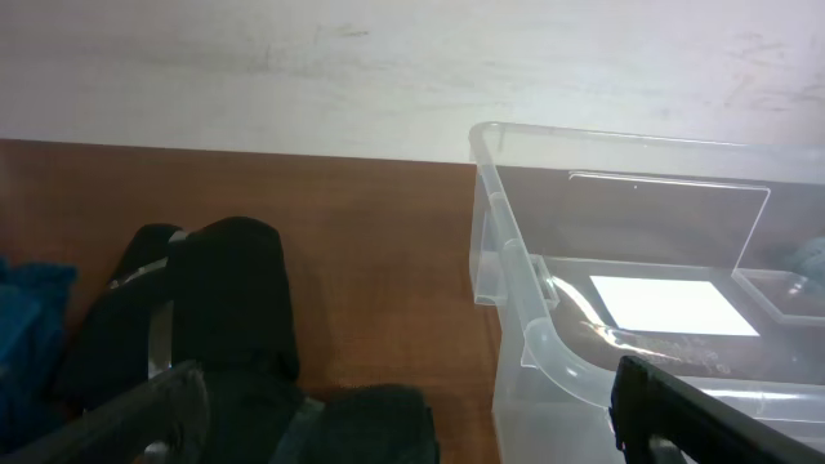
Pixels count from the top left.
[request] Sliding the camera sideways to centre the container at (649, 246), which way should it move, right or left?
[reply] right
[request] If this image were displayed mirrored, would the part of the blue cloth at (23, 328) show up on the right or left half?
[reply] right
